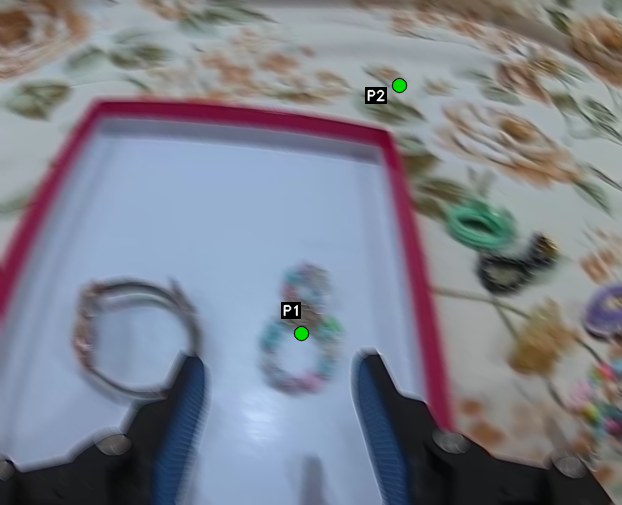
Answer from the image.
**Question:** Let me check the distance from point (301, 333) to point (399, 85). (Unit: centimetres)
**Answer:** 27.8cm

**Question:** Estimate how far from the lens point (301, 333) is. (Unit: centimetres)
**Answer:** About 20.0cm.

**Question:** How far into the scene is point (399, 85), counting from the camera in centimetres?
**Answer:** It's 36.9cm away.

